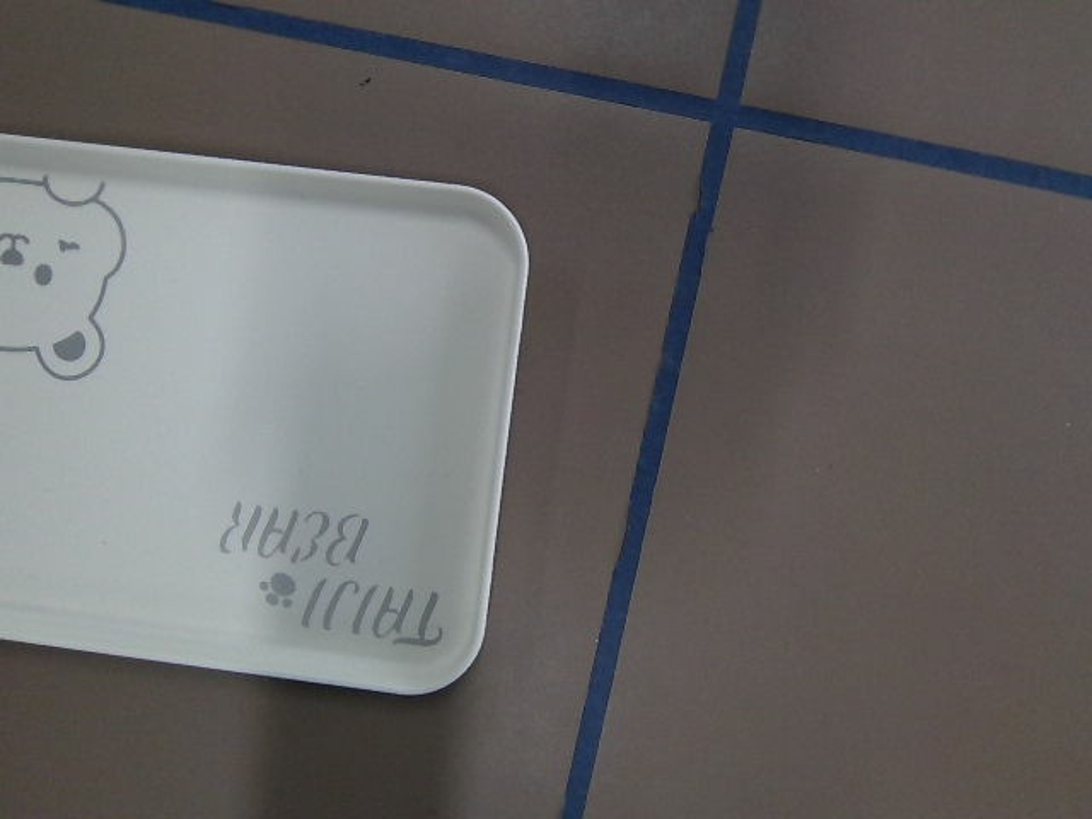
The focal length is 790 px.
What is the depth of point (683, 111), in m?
0.35
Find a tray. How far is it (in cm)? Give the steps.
Position in the image: (260, 357)
Opposite edges: (211, 667), (268, 166)
Apparent size = sqrt((268 - 211)**2 + (667 - 166)**2) = 504 px
Actual size ~ 22.5 cm
Distance from the camera = focal length * actual size / apparent size = 790 * 22.5 / 504 = 35.3 cm
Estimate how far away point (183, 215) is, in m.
0.35
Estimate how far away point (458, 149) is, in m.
0.35
